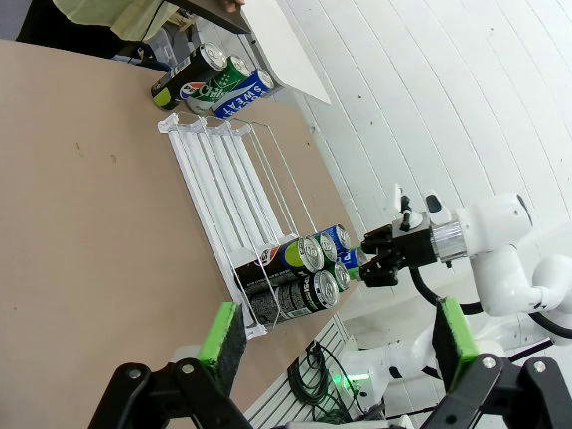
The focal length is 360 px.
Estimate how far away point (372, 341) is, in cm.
205.9
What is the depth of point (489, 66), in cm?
163.0
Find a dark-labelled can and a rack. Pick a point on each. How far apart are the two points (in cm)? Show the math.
Dark-labelled can: pixel (297, 259), depth ≈ 49.2 cm
Rack: pixel (245, 217), depth ≈ 65.9 cm
Difference in the image plane ≈ 10.2 cm
Depth difference = 65.9 - 49.2 = 16.7 cm
Distance = √(difference in the image plane² + depth difference²) = √(10.2² + 16.7²) = 19.6 cm
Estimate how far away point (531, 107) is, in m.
1.542
